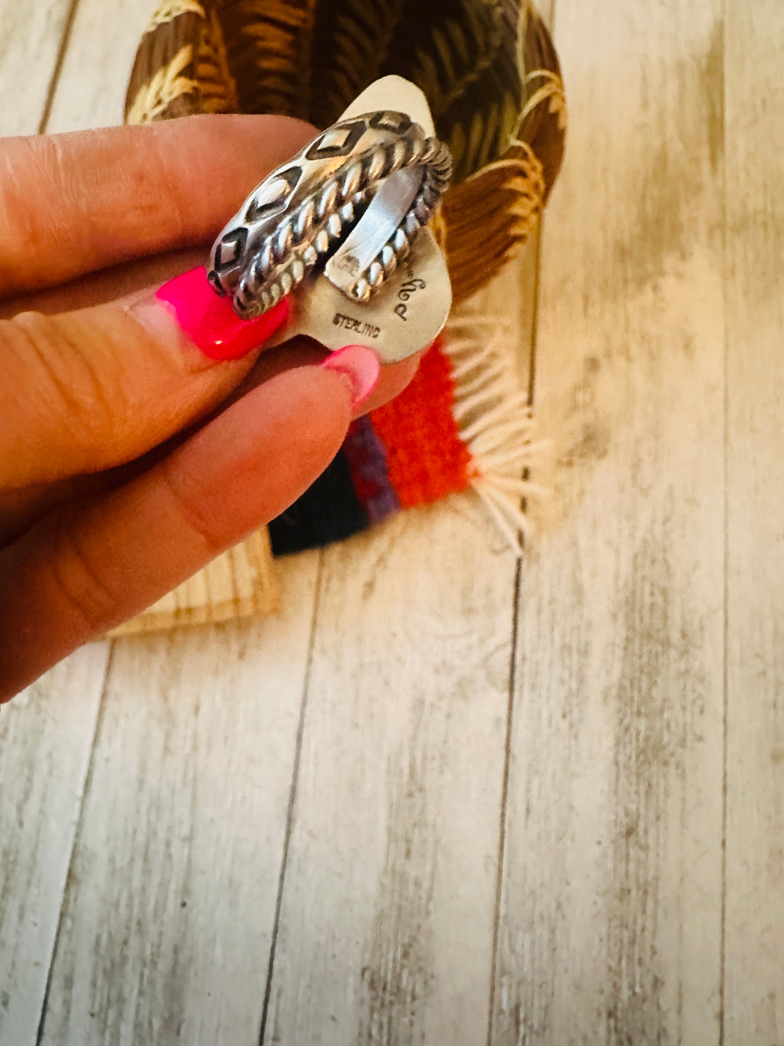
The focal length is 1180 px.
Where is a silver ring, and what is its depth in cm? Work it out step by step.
Pixel: (333, 212)
Endpoints: (215, 290), (439, 141)
Apparent size = √((439 − 215)² + (290 − 141)²) = 269 px
Real size ≈ 2.4 cm
Distance from the camera = focal length × real size ÷ apparent size = 1180 × 2.4 ÷ 269 = 10.5 cm
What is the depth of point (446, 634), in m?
0.139
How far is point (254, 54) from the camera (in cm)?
14.6
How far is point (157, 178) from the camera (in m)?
0.121
